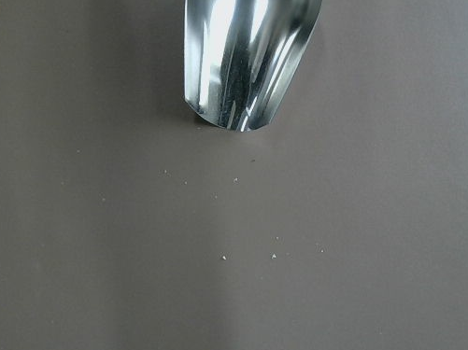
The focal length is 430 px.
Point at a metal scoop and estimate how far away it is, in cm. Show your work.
Position in the image: (249, 34)
Opposite edges: (184, 29), (312, 32)
Size in pixels = sqrt((312 - 184)^2 + (32 - 29)^2) = 128 px
True size ≈ 9.2 cm
Distance from the camera = focal length * true size / size in pixels = 430 * 9.2 / 128 = 30.9 cm
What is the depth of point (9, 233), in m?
0.34
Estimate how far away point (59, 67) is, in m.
0.34
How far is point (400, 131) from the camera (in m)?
0.34
